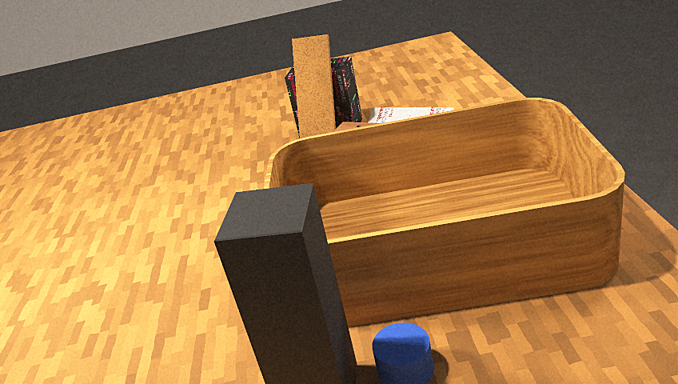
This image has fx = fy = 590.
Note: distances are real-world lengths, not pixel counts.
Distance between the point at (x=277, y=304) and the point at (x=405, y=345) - 12 cm
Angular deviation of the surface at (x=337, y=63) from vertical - 90°
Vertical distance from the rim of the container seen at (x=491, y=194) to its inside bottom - 8 cm
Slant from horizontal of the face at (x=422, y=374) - 90°
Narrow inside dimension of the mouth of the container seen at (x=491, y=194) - 19 cm
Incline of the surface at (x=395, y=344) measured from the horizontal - 0°
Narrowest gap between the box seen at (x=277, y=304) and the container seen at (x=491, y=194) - 4 cm
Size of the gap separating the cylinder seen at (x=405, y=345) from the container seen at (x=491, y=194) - 3 cm
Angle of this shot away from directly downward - 60°
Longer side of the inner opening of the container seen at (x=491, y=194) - 29 cm
